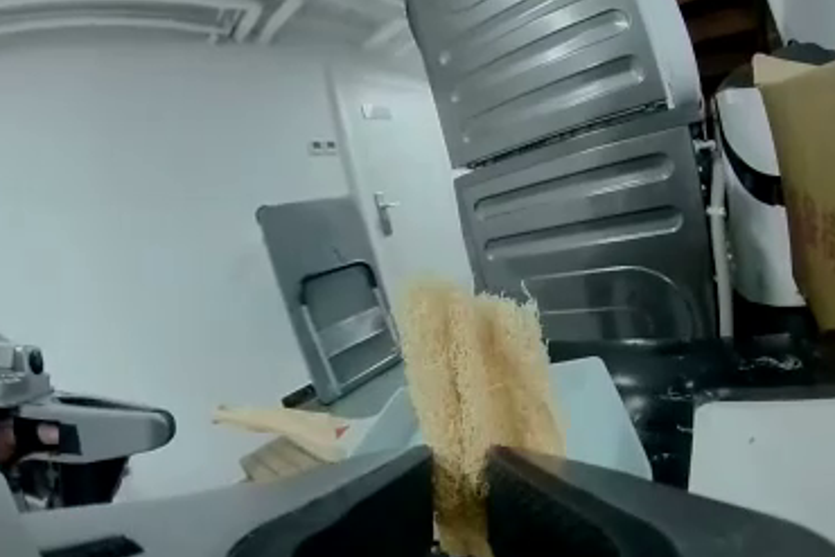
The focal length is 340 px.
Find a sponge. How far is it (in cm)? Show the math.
Position in the image: (475, 357)
Edges: (421, 428), (554, 402)
Size in the image = √((554 - 421)² + (428 - 402)²) = 136 px
True size ≈ 4.4 cm
Distance from the camera = focal length × true size / size in the image = 340 × 4.4 / 136 = 11.0 cm
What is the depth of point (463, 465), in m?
0.10
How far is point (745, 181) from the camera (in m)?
0.93
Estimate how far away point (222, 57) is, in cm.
154.7
